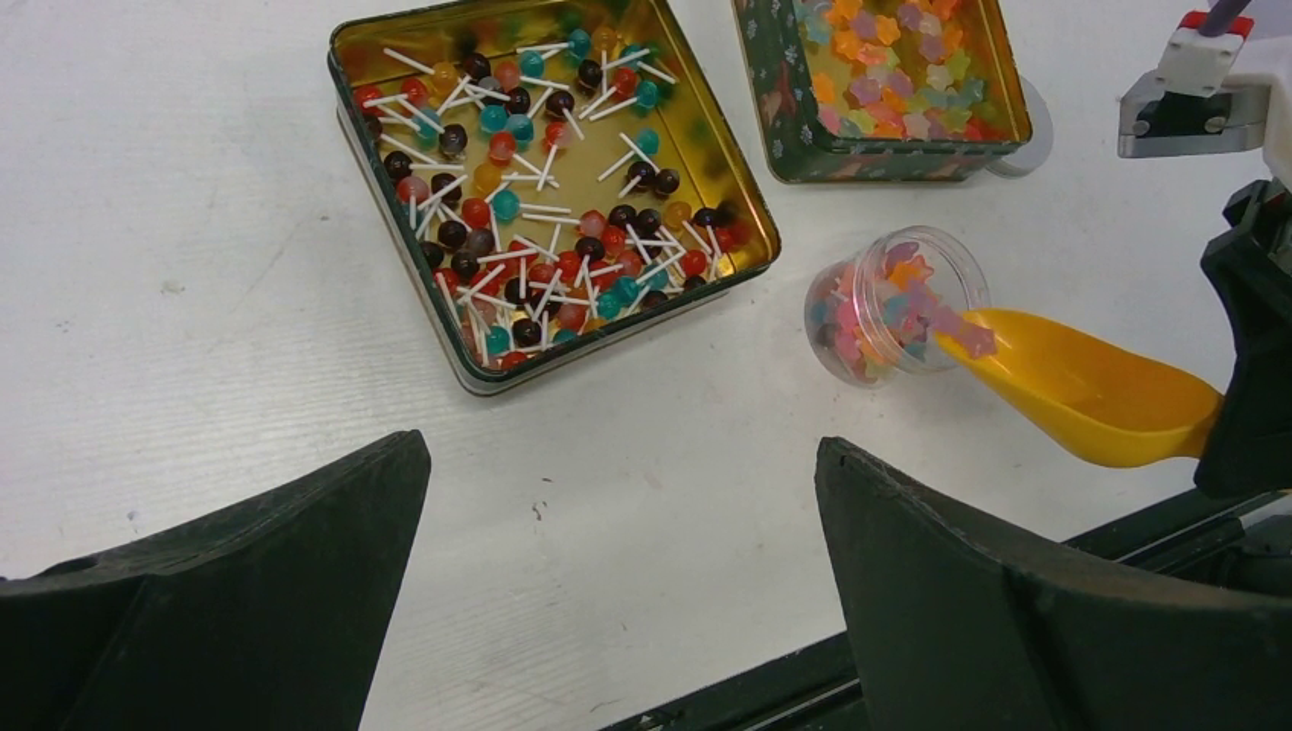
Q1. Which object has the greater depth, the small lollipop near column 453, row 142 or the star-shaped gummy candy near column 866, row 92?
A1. The star-shaped gummy candy

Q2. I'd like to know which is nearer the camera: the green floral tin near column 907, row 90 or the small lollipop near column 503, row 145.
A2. The small lollipop

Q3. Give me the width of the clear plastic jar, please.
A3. 10.1 centimeters

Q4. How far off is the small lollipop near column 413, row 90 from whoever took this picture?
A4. 32.2 centimeters

